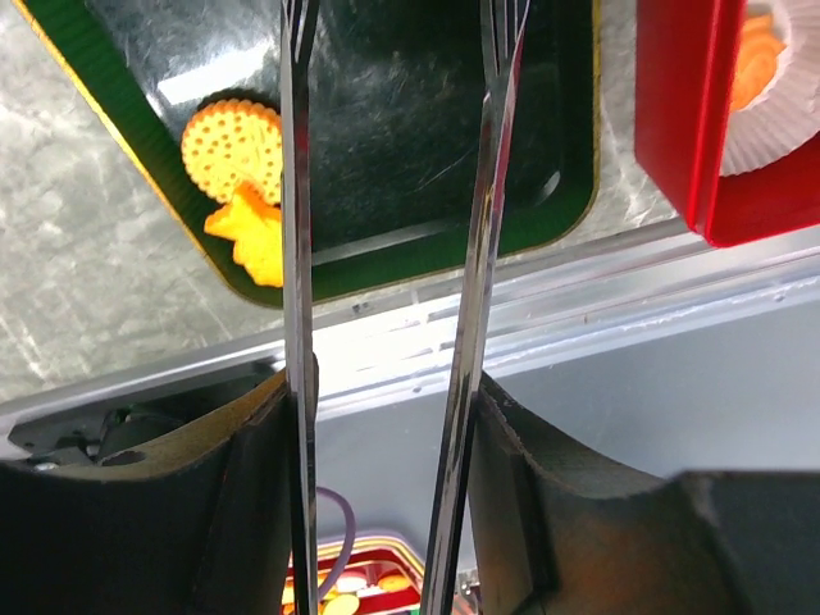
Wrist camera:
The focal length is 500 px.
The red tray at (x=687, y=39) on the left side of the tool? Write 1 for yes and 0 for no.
0
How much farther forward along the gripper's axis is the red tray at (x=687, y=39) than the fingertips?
9.2 cm in the pointing direction.
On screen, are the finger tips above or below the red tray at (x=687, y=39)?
In the camera image, the finger tips are below the red tray at (x=687, y=39).
